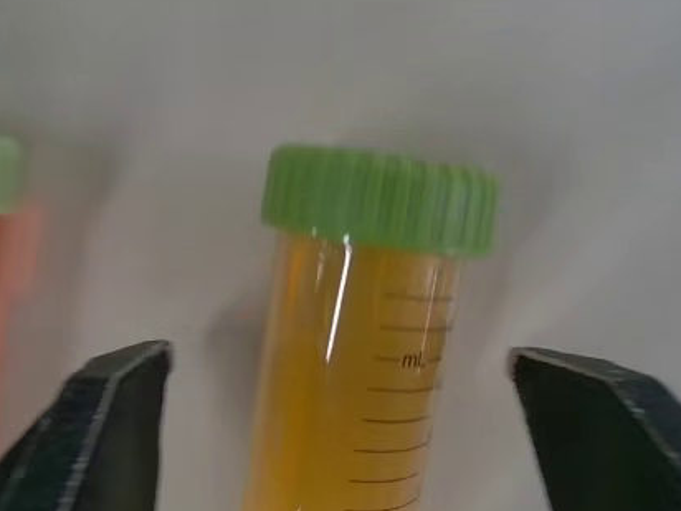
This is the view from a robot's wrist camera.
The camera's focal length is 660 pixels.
does the yellow tube at pixel column 344, row 457 sit further than 8 cm away from the lens Yes
How far is the spot at pixel column 210, row 272 from where the picture was taken, in centimetres? 11.8 cm
I want to know how far the spot at pixel column 466, row 361 is from the camera. I need it in centimetres. 12.0 cm
depth from camera for the spot at pixel column 409, row 184
I need it in centimetres. 9.5 cm
Kindly provide the distance between the spot at pixel column 466, row 361 and the yellow tube at pixel column 344, row 457. I need it in centimetres. 3.1 cm
What's the z-distance of the spot at pixel column 361, row 154 from the camera, in centimetres? 9.7 cm
What depth would a depth sensor at the camera report for the spot at pixel column 275, row 425, in centimetres? 10.6 cm
